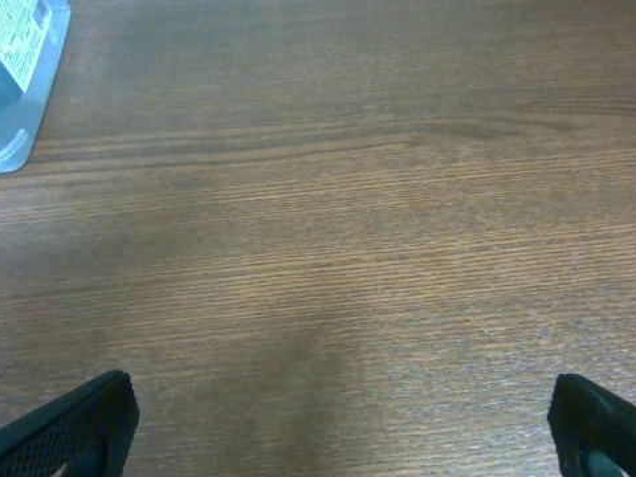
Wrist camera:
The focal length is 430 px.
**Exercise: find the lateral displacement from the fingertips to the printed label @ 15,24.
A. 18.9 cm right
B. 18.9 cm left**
B

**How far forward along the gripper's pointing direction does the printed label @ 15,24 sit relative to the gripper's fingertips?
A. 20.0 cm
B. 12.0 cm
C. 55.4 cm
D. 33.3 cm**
A

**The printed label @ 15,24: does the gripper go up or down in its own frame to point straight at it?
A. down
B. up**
B

